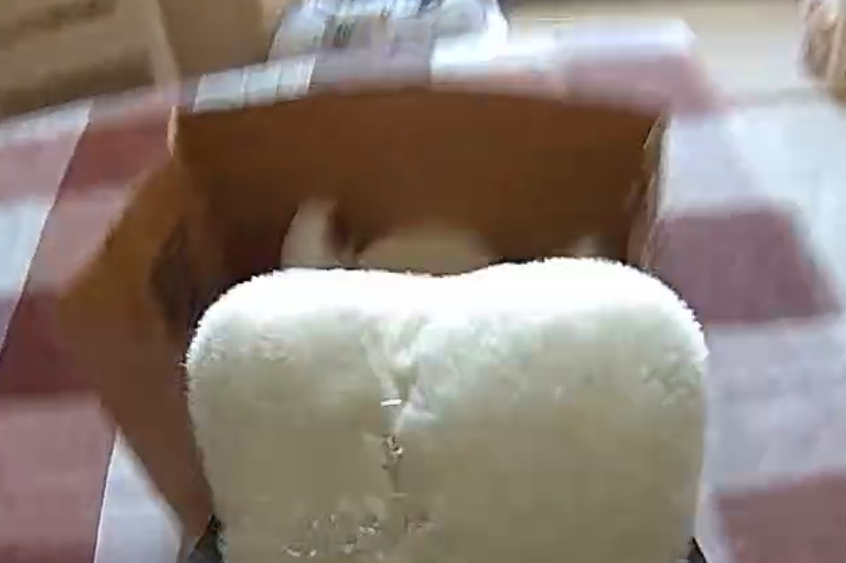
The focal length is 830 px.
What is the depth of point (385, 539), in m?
0.094
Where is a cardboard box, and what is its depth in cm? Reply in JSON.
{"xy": [388, 204], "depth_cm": 40.6}
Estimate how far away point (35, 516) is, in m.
0.405
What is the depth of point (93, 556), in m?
0.387
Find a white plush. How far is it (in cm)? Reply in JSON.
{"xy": [448, 487], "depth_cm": 9.3}
